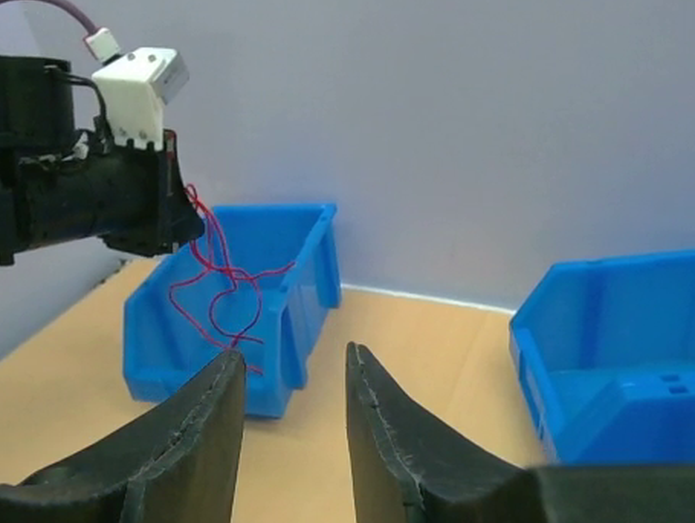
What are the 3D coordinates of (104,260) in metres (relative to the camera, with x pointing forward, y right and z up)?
(0.875, -0.360, 0.001)

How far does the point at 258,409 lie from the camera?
0.517 meters

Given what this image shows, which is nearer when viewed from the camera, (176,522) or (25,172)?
(176,522)

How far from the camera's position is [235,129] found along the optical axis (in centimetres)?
68.7

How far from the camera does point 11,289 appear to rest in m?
0.741

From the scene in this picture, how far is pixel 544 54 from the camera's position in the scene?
51.4cm

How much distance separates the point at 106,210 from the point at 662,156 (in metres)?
0.445

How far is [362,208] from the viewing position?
66.8cm

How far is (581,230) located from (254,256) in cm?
35.4

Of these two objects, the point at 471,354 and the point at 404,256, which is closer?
the point at 471,354

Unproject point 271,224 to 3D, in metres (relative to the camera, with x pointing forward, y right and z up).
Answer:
(0.682, -0.087, 0.042)

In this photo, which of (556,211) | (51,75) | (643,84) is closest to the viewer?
(51,75)

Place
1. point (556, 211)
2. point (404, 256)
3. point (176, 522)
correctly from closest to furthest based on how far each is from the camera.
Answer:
point (176, 522)
point (556, 211)
point (404, 256)

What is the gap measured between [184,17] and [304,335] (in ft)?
1.185

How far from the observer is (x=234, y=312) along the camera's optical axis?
2.267ft

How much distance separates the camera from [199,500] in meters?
0.090

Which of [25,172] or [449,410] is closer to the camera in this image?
[25,172]

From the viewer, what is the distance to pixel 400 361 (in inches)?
23.34

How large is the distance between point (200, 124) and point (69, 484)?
2.228 feet

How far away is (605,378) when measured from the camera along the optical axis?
53.1 cm

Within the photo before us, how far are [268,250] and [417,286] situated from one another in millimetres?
176

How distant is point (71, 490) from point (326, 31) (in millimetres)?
575

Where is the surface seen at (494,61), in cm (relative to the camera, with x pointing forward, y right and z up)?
(53.4, 12.6, 17.2)
